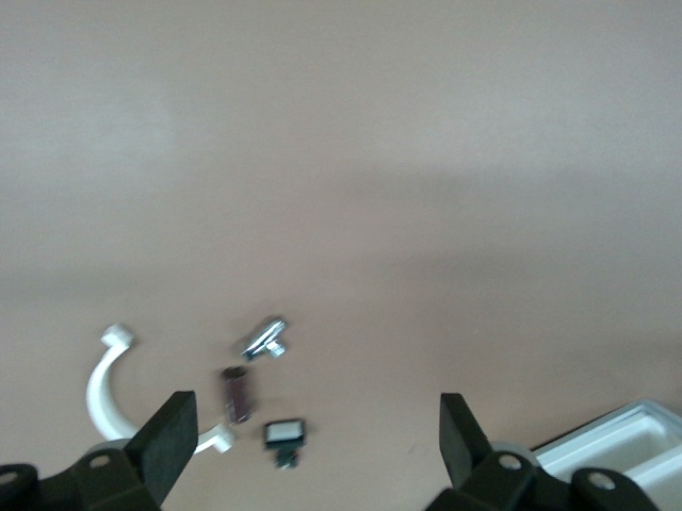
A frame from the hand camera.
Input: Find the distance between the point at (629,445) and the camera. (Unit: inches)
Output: about 23.5 inches
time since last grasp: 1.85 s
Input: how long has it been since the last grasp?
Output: 1.85 seconds
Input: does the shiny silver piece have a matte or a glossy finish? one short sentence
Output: it has a glossy, chrome-like finish.
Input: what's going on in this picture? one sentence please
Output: a gripper's two black fingers are over a plain beige surface with a curved white piece, a few small parts and part of a white tray on it.
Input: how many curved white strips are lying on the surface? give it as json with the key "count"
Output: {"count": 1}
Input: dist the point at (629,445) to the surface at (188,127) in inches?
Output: about 28.7 inches
